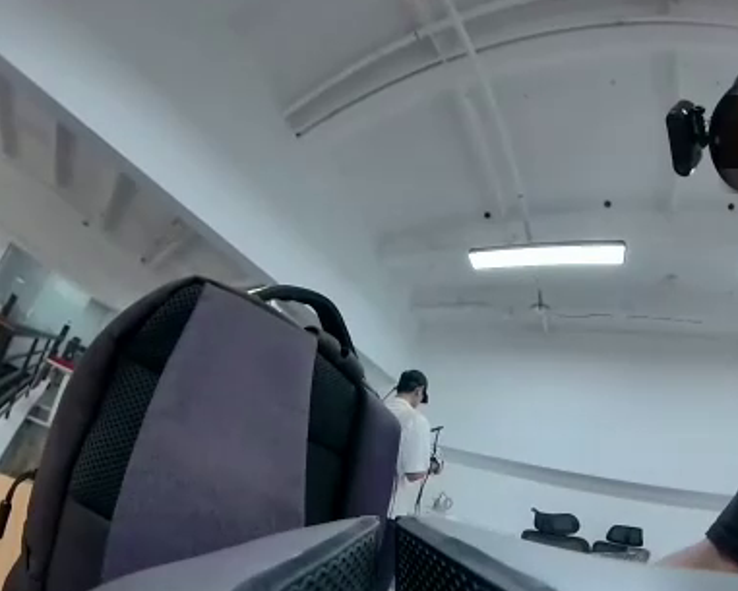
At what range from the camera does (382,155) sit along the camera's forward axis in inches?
106.68

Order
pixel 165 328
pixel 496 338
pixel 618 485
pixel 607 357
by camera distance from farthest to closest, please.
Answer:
pixel 496 338 > pixel 607 357 > pixel 618 485 > pixel 165 328

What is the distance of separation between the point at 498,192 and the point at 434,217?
0.731m

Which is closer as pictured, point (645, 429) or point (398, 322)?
point (645, 429)

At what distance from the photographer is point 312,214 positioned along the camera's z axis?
2872 millimetres

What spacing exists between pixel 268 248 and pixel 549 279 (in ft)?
9.191

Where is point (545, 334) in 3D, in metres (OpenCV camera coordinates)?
(2.094, 0.380, 3.146)

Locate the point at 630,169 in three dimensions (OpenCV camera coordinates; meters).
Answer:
(1.941, -1.097, 1.796)

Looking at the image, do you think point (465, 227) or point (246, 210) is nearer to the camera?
point (246, 210)

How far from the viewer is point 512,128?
6.760ft

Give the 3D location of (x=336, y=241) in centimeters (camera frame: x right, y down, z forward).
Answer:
(-33.6, -56.1, 308.4)

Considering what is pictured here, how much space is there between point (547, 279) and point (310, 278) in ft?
8.057

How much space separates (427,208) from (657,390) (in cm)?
304.5

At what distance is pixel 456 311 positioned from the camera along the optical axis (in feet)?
12.007

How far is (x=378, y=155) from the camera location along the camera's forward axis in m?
2.724

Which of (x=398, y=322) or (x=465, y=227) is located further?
(x=398, y=322)

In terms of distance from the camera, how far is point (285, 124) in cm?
262.6

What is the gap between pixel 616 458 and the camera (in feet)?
6.552

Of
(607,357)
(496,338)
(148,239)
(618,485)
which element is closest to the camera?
(618,485)

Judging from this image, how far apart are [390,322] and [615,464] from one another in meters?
2.982

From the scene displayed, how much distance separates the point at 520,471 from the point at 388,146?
343.2cm

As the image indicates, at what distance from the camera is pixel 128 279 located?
508.1cm

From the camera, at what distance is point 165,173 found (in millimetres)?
1840
